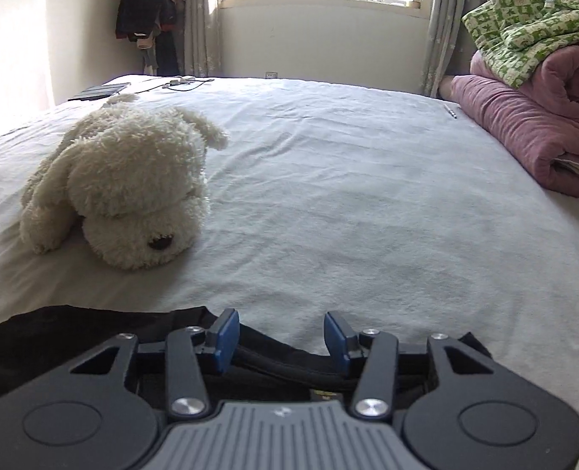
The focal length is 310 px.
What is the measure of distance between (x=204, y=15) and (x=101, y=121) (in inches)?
80.83

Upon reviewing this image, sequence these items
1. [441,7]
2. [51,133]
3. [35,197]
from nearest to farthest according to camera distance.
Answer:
[35,197] → [51,133] → [441,7]

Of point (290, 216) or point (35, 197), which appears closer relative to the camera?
point (35, 197)

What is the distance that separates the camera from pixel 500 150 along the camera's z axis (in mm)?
548

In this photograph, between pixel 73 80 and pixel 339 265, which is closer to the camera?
pixel 339 265

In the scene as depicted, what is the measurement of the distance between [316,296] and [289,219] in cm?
10.1

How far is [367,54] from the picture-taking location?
179.0cm

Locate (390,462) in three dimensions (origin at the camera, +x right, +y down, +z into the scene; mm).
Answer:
(18, 39, 41)

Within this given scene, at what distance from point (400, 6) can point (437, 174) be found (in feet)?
6.184

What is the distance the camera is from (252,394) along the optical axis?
0.458 feet

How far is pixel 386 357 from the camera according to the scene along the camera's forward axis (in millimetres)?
79

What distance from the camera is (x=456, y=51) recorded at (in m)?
1.527

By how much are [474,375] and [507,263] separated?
0.261 m

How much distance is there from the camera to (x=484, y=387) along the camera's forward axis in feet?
0.186

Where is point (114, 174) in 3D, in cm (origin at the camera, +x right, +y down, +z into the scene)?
(-12.5, -4.4, 19.6)

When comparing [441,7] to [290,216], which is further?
[441,7]

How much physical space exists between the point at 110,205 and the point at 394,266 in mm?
231

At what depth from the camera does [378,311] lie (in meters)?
0.213

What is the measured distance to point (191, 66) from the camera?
1.973m

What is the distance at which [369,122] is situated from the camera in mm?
616

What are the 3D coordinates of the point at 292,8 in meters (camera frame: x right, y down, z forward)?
(0.033, -1.554, 1.739)

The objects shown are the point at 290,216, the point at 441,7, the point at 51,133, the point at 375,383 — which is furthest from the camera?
the point at 441,7

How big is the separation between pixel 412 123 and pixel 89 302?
69.3cm
